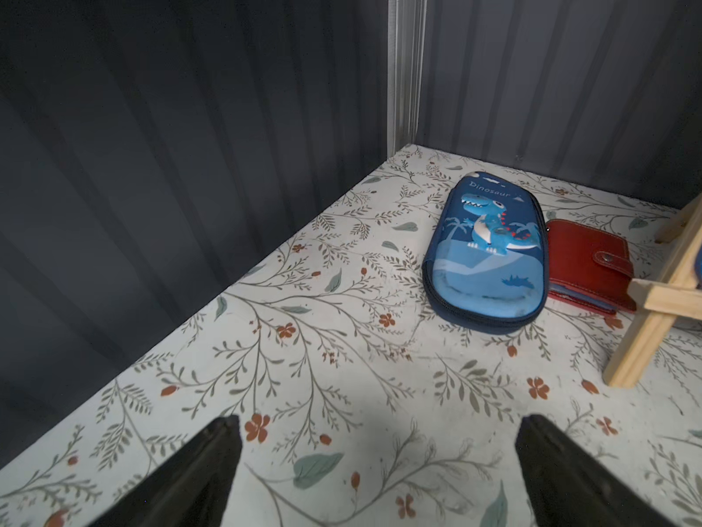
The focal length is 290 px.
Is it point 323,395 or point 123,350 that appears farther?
point 123,350

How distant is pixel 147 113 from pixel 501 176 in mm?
423

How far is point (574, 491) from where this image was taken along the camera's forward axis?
0.065 metres

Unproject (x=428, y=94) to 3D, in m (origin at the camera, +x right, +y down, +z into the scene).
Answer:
(0.136, -0.272, 0.499)

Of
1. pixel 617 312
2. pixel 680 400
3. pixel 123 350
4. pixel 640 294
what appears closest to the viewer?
pixel 640 294

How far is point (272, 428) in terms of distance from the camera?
212 mm

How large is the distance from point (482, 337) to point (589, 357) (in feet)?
0.276

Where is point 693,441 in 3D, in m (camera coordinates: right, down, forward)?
(0.229, 0.111, 0.178)

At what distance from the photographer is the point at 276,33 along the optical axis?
30.0 cm

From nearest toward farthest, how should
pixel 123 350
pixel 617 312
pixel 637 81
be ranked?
pixel 617 312, pixel 123 350, pixel 637 81

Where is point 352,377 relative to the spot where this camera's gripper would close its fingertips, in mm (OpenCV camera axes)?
(-6, 33, 138)

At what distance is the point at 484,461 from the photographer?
185 millimetres

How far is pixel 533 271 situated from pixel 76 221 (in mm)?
356

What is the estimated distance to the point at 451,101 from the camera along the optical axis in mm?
484

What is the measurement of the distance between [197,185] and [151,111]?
65 millimetres

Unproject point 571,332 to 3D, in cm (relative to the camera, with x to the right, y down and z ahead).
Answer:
(19.3, 5.7, 24.3)

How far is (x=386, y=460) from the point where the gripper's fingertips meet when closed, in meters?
0.119

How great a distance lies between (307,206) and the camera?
423mm

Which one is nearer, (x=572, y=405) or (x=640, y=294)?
(x=640, y=294)

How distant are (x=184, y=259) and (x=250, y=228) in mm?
78

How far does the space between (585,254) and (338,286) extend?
252mm

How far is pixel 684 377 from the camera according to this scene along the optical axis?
0.207m

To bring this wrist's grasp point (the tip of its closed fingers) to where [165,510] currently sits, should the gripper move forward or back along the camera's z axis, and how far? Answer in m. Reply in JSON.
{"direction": "back", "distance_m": 0.027}

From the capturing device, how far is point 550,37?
0.366 m

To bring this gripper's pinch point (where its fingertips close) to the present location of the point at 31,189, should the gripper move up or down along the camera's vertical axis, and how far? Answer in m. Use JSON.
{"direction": "up", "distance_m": 0.094}

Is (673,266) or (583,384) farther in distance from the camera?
(583,384)

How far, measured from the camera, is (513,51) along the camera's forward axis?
15.68 inches
